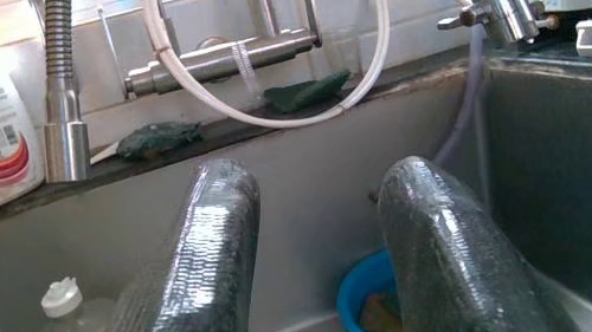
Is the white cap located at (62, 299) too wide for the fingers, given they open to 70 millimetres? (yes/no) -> No.
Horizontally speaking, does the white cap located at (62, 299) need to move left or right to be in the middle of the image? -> Right.
